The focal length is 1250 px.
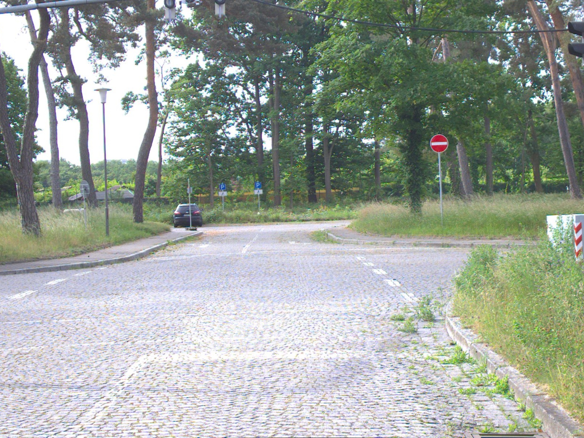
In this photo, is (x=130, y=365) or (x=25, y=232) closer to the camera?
(x=130, y=365)

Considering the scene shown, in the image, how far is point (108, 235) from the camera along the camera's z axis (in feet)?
142

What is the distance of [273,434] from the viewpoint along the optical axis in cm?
797

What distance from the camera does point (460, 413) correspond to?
29.6 feet

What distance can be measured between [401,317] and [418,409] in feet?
21.0

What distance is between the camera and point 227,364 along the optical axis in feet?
37.1

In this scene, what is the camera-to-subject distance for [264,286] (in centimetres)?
2077

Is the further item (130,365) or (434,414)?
(130,365)

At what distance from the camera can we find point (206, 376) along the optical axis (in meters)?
10.7

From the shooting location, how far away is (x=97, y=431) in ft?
27.0

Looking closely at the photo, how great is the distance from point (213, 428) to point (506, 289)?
5.61 meters

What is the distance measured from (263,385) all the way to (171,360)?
75.4 inches

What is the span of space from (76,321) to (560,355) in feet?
26.7

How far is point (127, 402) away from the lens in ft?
30.4

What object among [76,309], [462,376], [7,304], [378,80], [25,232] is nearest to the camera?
[462,376]

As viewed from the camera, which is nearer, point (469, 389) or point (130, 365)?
point (469, 389)

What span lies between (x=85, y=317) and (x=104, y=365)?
5.18m

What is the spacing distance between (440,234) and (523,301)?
2836cm

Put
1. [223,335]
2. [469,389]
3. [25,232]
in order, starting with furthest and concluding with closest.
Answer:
[25,232] → [223,335] → [469,389]

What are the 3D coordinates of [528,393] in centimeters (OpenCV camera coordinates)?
(176, 129, 928)

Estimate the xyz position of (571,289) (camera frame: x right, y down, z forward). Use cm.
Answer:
(255, 64, 1137)

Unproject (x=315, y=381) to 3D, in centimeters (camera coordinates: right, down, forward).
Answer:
(19, 134, 1036)

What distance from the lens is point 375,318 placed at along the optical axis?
15406 millimetres
